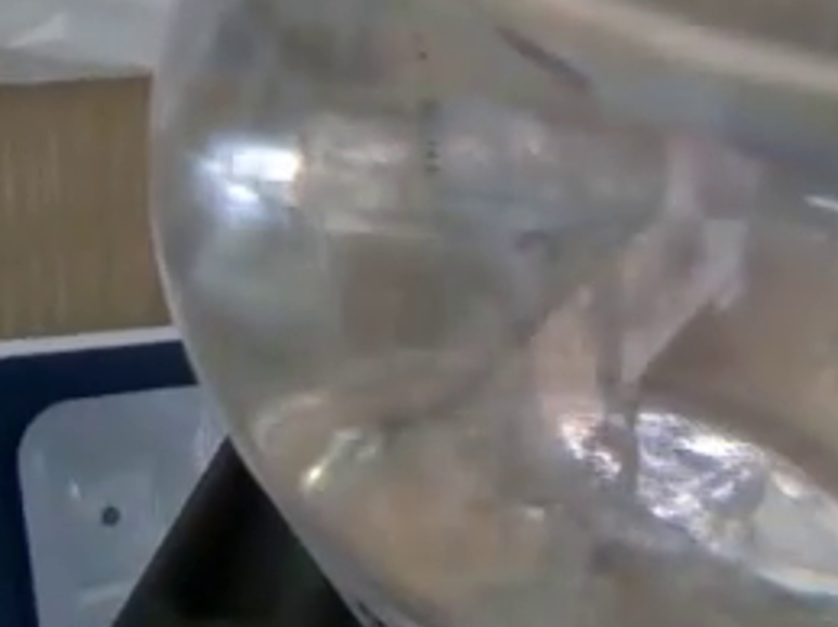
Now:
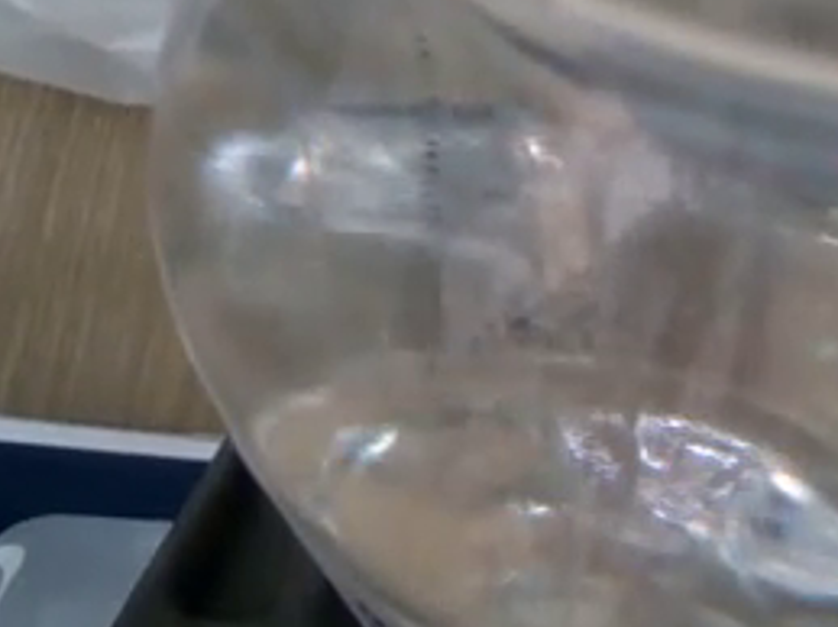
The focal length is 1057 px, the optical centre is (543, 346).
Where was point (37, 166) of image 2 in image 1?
out of view
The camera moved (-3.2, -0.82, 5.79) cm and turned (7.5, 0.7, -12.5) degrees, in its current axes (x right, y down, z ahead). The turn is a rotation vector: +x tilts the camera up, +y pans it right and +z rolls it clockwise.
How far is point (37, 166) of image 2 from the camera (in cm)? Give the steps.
Same point in image 1: out of view, so can't triangulate
Depth by eye ≈ 21.9 cm
